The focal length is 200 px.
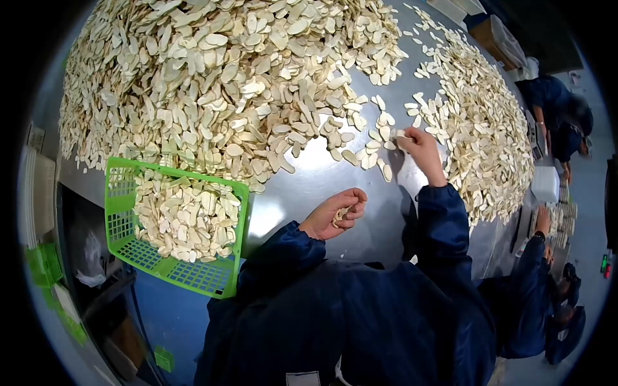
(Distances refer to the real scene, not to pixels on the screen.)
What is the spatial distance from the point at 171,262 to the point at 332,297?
13.70 inches

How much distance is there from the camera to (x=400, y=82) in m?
0.413

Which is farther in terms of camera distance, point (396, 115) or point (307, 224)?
point (396, 115)

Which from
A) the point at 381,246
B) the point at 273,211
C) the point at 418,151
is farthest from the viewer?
the point at 381,246

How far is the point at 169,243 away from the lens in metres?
0.320

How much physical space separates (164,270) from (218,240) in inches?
5.61

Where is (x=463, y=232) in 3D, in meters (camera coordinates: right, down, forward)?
(0.299, 0.058, 0.331)

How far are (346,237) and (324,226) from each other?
0.081 meters

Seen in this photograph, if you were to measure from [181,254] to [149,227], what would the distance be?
11.4 cm

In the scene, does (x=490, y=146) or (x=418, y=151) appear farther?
(x=490, y=146)

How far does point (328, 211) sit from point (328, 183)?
74mm

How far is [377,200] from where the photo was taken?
0.425 m

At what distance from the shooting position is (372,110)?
0.399 metres

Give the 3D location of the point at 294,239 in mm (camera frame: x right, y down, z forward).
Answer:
(-45, 63, 351)

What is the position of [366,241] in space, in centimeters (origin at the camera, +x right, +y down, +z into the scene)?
(10.6, 8.2, 43.1)

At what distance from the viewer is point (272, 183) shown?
385 mm

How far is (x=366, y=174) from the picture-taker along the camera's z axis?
0.412 metres

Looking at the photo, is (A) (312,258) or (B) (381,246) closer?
(A) (312,258)

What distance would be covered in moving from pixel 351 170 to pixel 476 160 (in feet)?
1.234

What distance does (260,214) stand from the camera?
0.388 m

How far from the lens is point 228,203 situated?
0.359 meters

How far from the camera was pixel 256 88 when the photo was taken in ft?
0.851

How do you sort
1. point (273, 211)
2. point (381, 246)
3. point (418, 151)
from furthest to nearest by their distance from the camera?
1. point (381, 246)
2. point (273, 211)
3. point (418, 151)
